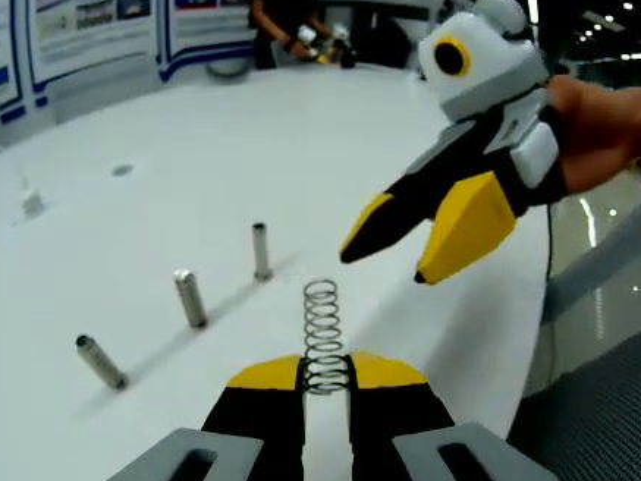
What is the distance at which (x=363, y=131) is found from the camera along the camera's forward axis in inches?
24.15

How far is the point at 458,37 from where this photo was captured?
14.4 cm

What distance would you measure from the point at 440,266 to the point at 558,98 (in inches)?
5.59

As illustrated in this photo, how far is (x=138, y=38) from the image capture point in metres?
1.508

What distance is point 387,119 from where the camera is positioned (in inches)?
27.33

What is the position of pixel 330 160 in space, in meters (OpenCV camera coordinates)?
(0.017, -0.128, 0.487)

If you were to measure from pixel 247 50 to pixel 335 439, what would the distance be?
2801 millimetres

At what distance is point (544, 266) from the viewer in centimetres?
30.8

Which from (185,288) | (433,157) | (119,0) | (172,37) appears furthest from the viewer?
(172,37)

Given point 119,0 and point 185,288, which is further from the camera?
point 119,0

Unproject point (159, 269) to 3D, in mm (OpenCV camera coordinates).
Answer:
(-160, 31, 280)

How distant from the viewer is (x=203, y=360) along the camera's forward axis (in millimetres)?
213

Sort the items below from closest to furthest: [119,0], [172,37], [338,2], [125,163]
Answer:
[125,163]
[119,0]
[172,37]
[338,2]

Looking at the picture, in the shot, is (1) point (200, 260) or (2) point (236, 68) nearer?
(1) point (200, 260)

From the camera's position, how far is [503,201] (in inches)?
4.47

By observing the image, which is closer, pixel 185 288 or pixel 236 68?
pixel 185 288

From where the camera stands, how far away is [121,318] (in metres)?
0.228

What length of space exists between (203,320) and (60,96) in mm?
967

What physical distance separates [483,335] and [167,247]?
12.65 inches

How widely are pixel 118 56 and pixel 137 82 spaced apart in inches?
45.21

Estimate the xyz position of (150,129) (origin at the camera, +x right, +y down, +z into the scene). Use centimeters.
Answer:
(-38.2, -24.0, 59.0)

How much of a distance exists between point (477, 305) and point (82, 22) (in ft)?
7.505

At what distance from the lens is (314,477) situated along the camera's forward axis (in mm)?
152
